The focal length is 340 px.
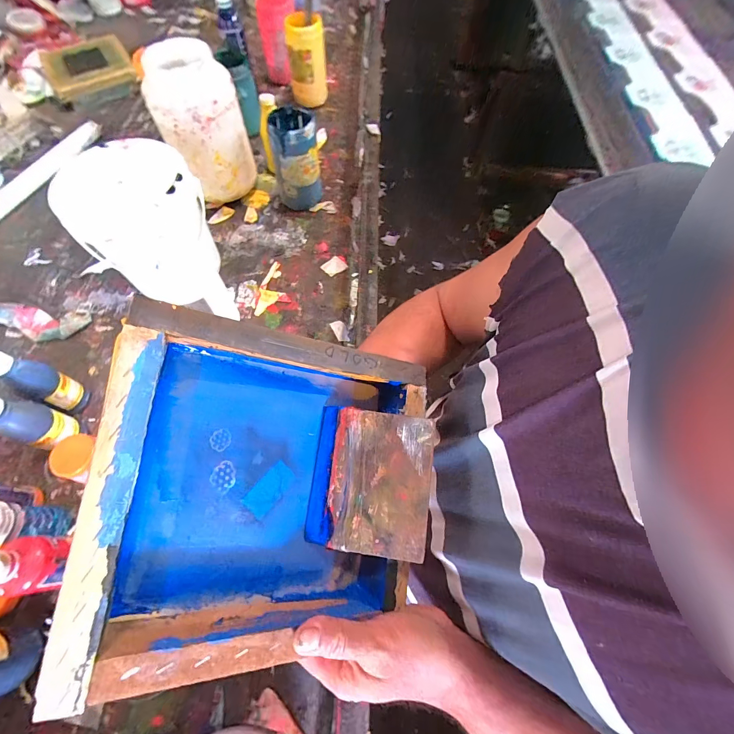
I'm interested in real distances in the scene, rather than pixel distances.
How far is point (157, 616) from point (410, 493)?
20.9 centimetres

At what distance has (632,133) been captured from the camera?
36.51 inches

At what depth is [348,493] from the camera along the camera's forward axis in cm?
29.8

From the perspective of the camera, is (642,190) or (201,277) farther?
(201,277)

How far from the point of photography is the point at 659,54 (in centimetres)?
110.0

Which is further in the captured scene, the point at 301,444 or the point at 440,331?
the point at 440,331

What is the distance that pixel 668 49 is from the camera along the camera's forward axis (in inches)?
43.87

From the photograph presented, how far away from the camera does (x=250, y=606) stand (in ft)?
0.879

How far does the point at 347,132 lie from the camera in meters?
0.909

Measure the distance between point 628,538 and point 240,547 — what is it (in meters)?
0.271

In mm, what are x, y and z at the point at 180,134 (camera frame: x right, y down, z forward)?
(-347, -431, 626)

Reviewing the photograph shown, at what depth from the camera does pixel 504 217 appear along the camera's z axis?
195.2 centimetres

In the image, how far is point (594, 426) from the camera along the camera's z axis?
8.58 inches

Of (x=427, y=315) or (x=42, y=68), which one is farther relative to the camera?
(x=42, y=68)

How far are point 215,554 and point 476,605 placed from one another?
0.752 feet

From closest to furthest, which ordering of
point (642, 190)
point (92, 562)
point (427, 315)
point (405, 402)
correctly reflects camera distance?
point (92, 562)
point (642, 190)
point (405, 402)
point (427, 315)

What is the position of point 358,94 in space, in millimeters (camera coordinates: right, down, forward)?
(-29, -881, 1111)

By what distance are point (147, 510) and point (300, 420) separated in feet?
0.439

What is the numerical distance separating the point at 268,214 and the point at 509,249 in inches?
23.03

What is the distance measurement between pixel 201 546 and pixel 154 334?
0.168 m

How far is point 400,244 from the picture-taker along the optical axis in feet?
6.369

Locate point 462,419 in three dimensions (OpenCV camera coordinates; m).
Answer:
(0.088, 0.049, 0.319)

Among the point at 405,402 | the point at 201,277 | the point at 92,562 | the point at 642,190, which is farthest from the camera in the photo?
the point at 201,277
